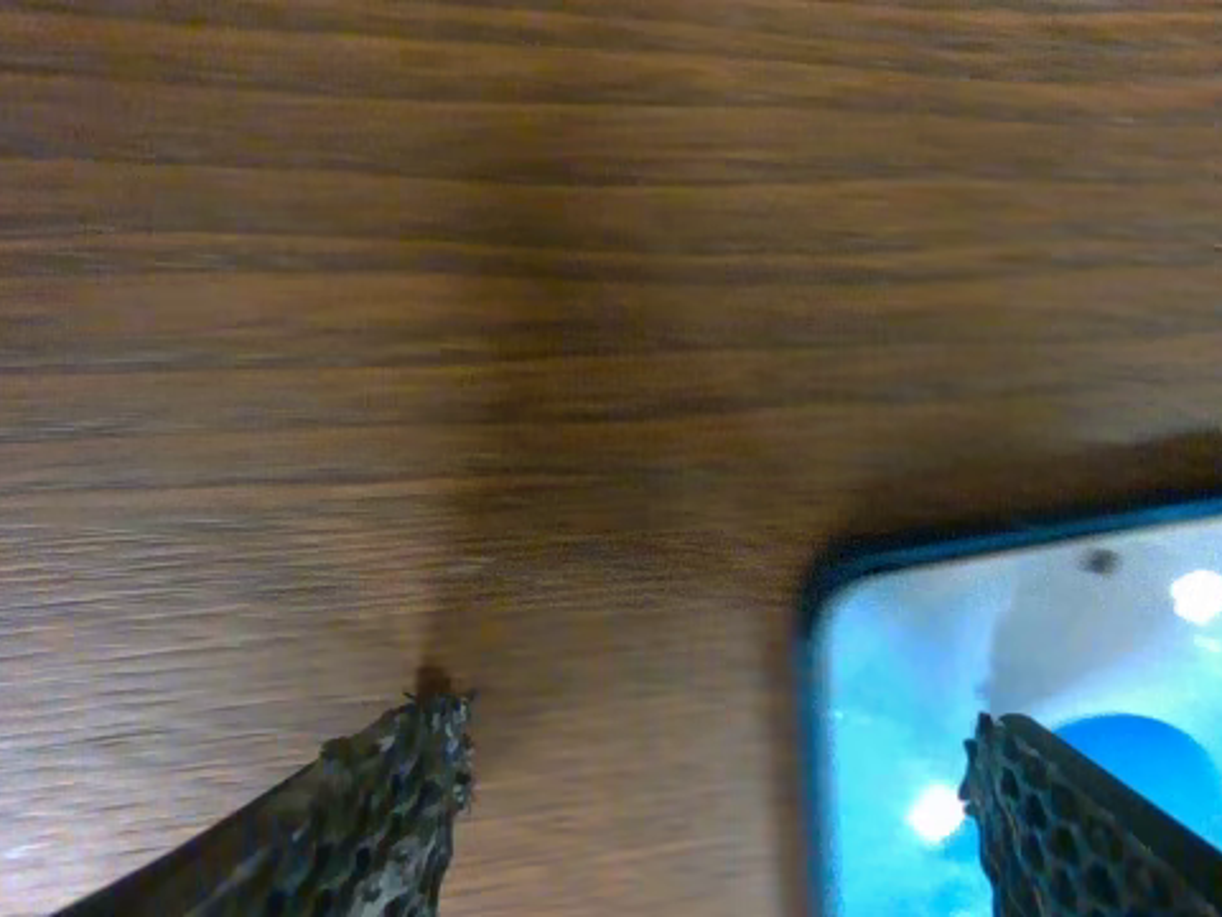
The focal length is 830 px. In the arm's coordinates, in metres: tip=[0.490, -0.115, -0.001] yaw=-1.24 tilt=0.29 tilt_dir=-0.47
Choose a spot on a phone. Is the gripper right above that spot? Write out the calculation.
Phone: pixel (1141, 622)
Going straight down, the gripper lands at: (701, 701)
Offset right in the picture ≈ 0.055 m
Offset up in the picture ≈ 0.012 m
Picture right, in the arm's axes = (cos(yaw), sin(yaw)) = (cos(-1.24), sin(-1.24)) = (0.325, -0.946)
Picture up, in the arm's axes = (-sin(yaw), cos(yaw)) = (0.946, 0.325)
Move = offset right × picture right + offset up × picture up = 0.055 × (0.325, -0.946) + 0.012 × (0.946, 0.325) = (0.029, -0.048) m
New position = tip + move = (0.490, -0.115) + (0.029, -0.048) = (0.519, -0.163) m
Distance to move = √(0.029² + (-0.048)²) = 0.056 m
Lined up (within 0.02 m)? 0.056 ≥ 0.02, so no
